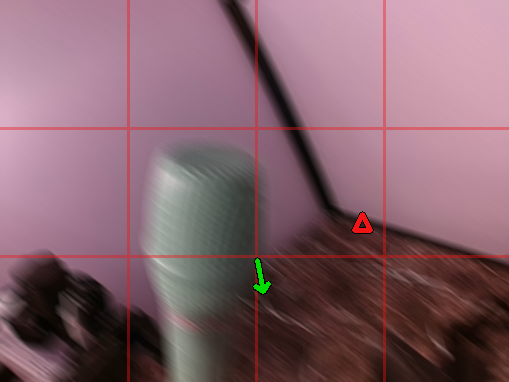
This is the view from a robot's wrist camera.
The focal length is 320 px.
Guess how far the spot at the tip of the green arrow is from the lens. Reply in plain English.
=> From where the picture was taken, the spot at the tip of the green arrow is about 734 mm away.
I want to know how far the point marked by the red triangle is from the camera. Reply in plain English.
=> The image puts the point marked by the red triangle at a depth of 784 mm.
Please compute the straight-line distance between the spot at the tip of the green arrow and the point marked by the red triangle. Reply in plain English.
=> The point marked by the red triangle lies at a distance from the spot at the tip of the green arrow of about 302 mm.
